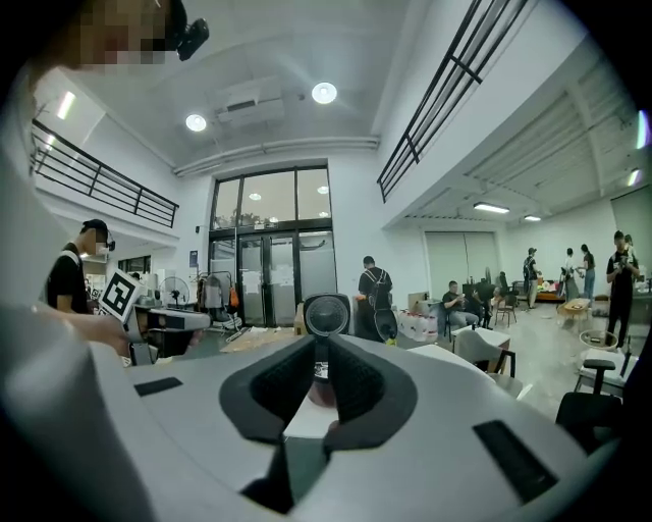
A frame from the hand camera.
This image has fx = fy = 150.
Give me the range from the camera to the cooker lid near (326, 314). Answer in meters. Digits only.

0.83

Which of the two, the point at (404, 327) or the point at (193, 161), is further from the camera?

point at (193, 161)

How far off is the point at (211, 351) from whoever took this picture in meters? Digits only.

2.24

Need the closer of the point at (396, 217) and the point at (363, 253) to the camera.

point at (396, 217)

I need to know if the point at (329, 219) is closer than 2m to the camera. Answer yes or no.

no

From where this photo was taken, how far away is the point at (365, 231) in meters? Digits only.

3.60

